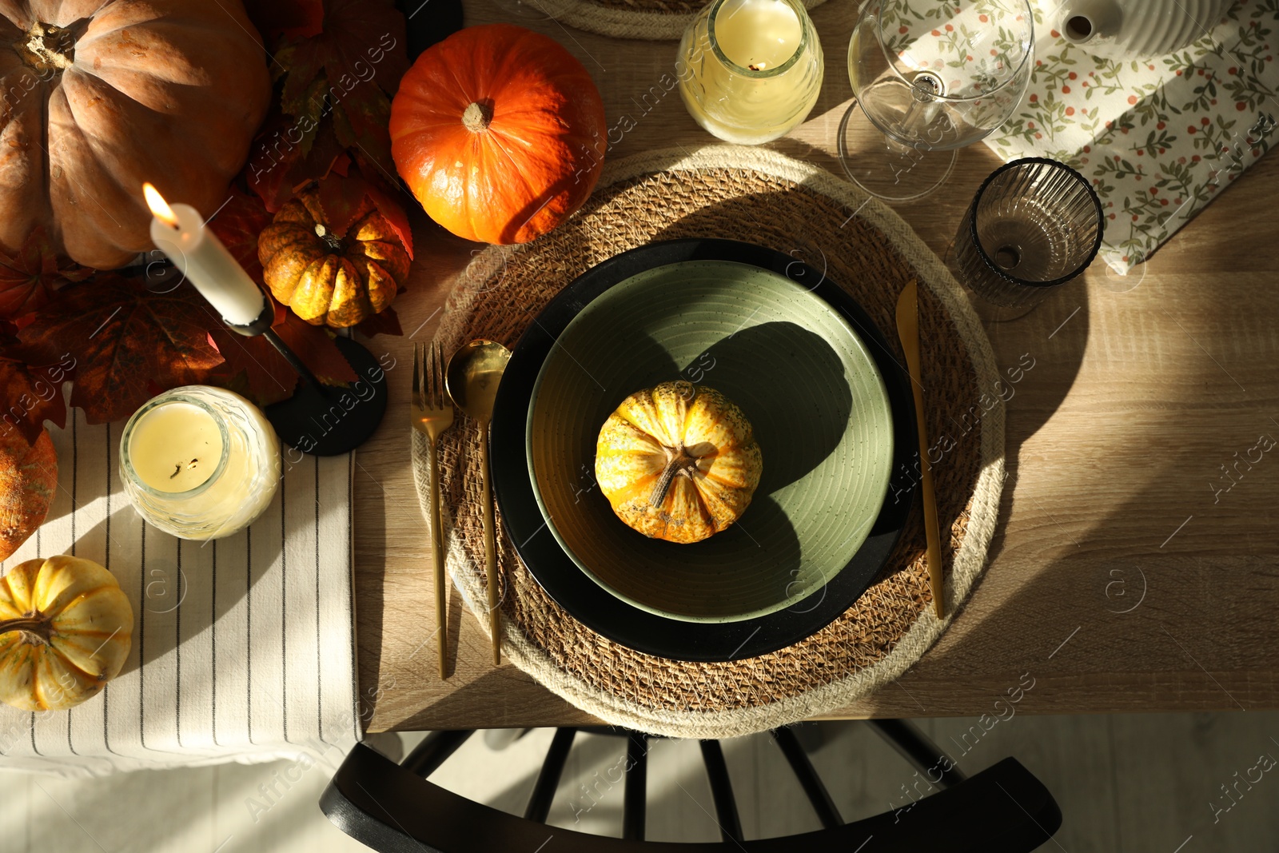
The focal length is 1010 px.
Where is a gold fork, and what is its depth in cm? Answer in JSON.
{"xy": [434, 426], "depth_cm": 65.7}
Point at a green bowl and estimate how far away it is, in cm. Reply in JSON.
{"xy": [774, 394], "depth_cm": 64.5}
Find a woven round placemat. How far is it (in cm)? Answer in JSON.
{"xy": [874, 279], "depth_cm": 68.1}
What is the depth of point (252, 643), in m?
0.656
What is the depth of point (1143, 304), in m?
0.693
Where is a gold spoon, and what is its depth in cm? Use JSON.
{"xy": [479, 407], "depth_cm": 65.7}
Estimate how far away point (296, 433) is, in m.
0.660
